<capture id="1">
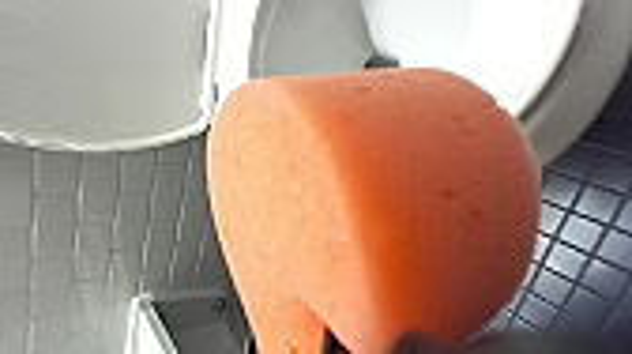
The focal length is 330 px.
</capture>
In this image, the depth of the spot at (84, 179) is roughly 731 millimetres.
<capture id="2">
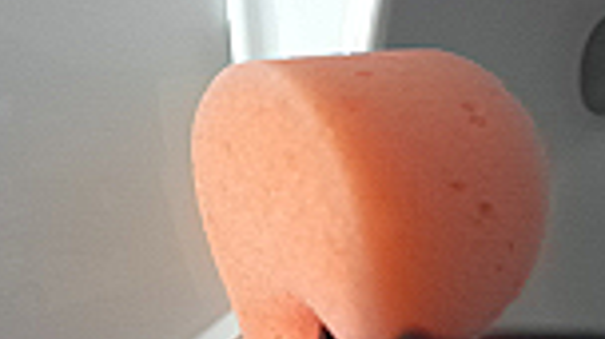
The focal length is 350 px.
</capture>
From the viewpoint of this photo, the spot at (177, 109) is 212 millimetres away.
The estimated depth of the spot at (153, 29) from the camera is 201 millimetres.
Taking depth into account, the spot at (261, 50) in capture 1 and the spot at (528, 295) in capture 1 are 605 millimetres apart.
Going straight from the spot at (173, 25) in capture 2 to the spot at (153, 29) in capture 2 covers 12 millimetres.
